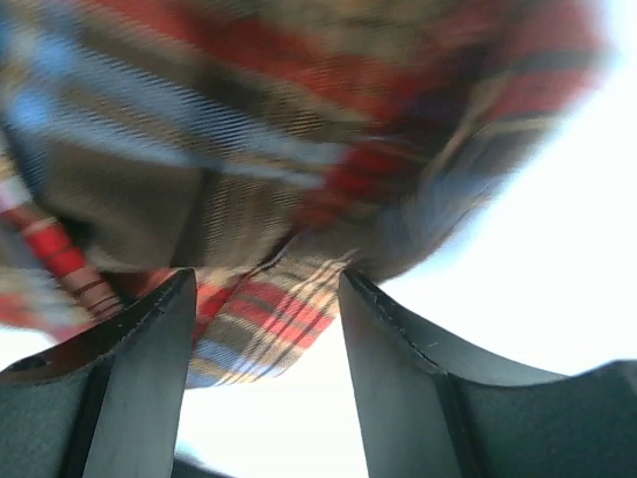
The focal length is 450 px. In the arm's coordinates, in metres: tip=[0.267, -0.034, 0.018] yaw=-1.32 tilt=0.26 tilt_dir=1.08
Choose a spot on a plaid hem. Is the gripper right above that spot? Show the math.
Plaid hem: pixel (266, 319)
Where the gripper would land: (266, 255)
Gap right in the picture: about 0.001 m
Gap up in the picture: about -0.026 m
Picture right, in the arm's axes = (cos(yaw), sin(yaw)) = (cos(-1.32), sin(-1.32)) = (0.248, -0.969)
Picture up, in the arm's axes = (-sin(yaw), cos(yaw)) = (0.969, 0.248)
Move = gap right * picture right + gap up * picture up = 0.001 * (0.248, -0.969) + (-0.026) * (0.969, 0.248) = (-0.025, -0.007) m
New position = tip + move = (0.267, -0.034) + (-0.025, -0.007) = (0.242, -0.041) m
Length of the move = sqrt((-0.025)^2 + (-0.007)^2) = 0.026 m
Lined up (within 0.02 m)? 0.026 >= 0.02, so no
